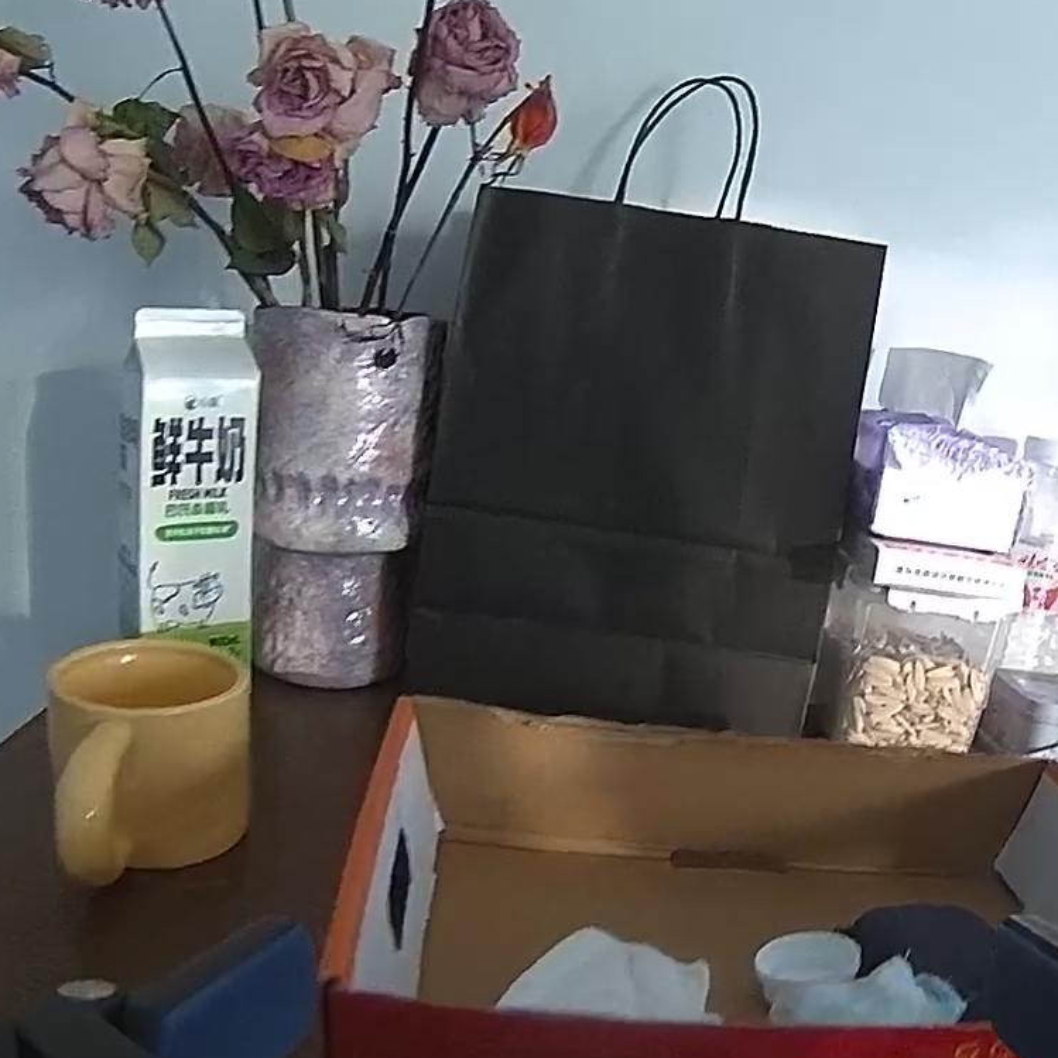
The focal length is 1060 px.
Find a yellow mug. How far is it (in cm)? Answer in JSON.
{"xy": [144, 721], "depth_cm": 39.6}
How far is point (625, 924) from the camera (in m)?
0.449
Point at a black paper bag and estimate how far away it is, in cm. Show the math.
Location: (654, 383)
Endpoints: (446, 364), (854, 429)
Span in the image = sqrt((854 - 446)^2 + (429 - 364)^2) = 413 px
Real span: about 24.9 cm
Distance from the camera = focal length * real span / span in the image = 1060 * 24.9 / 413 = 63.9 cm
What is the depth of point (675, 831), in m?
0.505
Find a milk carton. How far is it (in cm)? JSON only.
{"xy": [191, 376], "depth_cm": 54.3}
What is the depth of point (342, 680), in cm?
66.6
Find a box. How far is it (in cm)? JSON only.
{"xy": [504, 829], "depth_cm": 49.5}
